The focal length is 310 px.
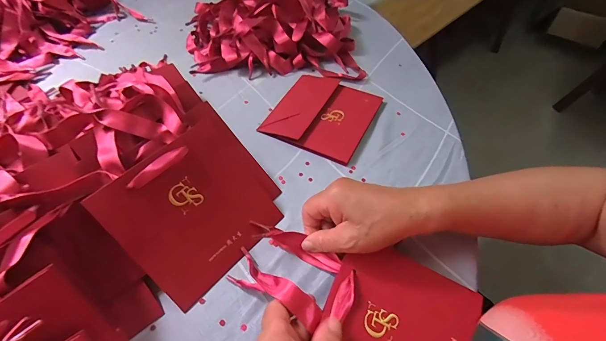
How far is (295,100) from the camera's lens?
476 mm

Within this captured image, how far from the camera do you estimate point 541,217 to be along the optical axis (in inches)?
11.60

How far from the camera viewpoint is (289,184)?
38.8 centimetres

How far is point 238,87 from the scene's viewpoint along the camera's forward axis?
0.50 meters

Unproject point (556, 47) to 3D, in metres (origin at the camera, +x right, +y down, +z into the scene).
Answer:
(1.613, -0.786, 1.973)

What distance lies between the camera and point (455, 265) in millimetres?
325

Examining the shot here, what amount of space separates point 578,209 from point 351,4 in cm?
54.7

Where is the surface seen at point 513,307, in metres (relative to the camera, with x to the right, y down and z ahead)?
(0.171, 0.111, 0.251)

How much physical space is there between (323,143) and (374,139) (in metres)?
0.08

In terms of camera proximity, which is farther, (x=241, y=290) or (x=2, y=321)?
(x=241, y=290)

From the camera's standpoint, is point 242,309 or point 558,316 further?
point 242,309

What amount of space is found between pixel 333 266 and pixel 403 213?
0.292 ft

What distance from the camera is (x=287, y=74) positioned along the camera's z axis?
519 millimetres

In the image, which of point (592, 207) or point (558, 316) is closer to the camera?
point (558, 316)

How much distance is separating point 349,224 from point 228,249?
0.13 meters

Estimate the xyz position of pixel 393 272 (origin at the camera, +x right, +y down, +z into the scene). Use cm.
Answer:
(8.9, 10.0, 30.5)

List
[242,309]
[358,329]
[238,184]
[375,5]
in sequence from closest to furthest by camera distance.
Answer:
[358,329] < [242,309] < [238,184] < [375,5]

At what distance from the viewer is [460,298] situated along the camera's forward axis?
29.9 cm

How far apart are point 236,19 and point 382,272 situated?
44.6cm

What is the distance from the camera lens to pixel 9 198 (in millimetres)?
253

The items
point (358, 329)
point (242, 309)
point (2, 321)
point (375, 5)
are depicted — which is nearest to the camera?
point (2, 321)

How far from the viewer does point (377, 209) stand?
0.922 feet

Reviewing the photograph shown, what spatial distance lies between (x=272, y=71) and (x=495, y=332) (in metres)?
0.45
